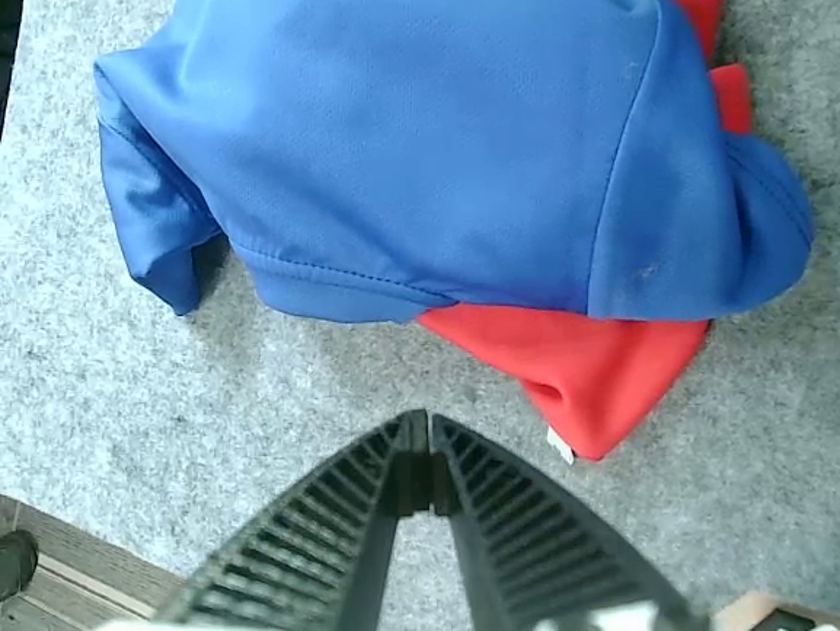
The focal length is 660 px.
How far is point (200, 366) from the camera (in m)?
0.332
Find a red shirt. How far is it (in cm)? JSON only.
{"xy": [612, 375], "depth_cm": 24.1}
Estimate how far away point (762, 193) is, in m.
0.209
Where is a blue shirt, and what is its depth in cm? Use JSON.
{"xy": [466, 127], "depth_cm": 20.1}
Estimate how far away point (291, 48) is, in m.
0.210
